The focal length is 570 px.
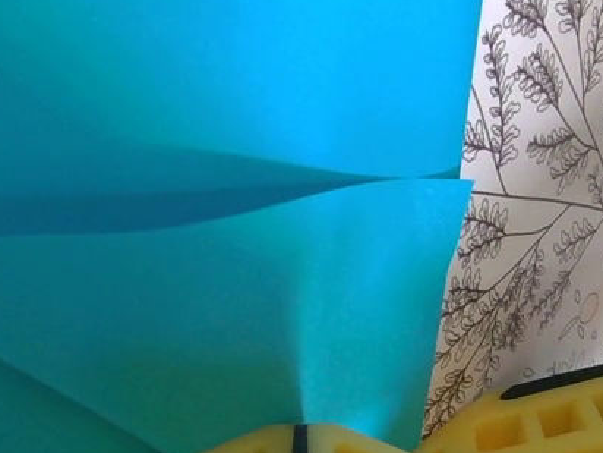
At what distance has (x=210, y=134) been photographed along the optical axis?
0.071 meters

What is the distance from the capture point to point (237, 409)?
84mm

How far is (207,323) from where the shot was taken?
0.077 meters

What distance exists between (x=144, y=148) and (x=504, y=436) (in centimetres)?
9.5

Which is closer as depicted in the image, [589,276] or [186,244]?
[186,244]

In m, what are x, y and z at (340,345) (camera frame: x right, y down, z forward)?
(0.006, 0.020, 0.094)

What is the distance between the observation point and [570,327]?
149mm

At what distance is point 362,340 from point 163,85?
2.15 inches

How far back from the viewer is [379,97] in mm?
87

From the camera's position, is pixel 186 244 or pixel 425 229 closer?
pixel 186 244

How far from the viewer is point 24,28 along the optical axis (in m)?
0.056

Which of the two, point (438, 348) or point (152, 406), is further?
point (438, 348)

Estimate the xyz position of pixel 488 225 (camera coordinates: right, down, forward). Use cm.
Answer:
(3.7, 0.0, 11.4)

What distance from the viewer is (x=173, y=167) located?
0.069 m

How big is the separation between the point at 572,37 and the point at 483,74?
29mm

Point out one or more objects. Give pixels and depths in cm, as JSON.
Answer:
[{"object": "paper", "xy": [152, 106], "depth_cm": 6.6}]

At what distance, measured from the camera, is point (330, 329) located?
92mm
